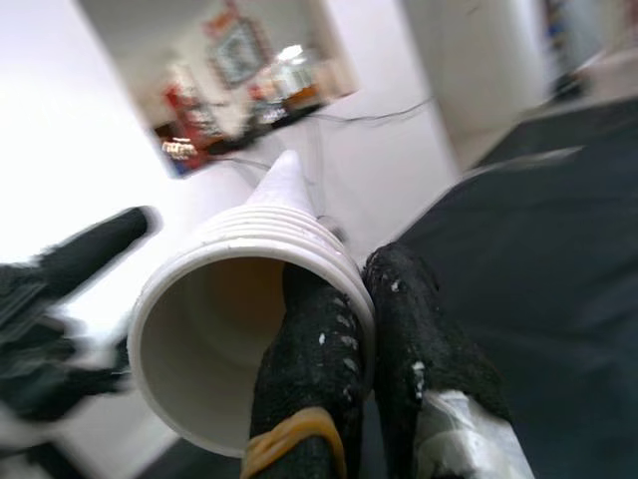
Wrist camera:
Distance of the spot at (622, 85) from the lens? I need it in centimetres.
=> 84.8 cm
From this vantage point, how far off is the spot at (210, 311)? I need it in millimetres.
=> 110 mm
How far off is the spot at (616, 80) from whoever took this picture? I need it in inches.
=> 33.7 in
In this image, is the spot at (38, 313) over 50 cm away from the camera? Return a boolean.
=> False
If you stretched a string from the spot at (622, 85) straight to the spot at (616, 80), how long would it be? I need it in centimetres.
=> 1.7 cm
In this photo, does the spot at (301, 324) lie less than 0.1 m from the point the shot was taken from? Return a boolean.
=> True
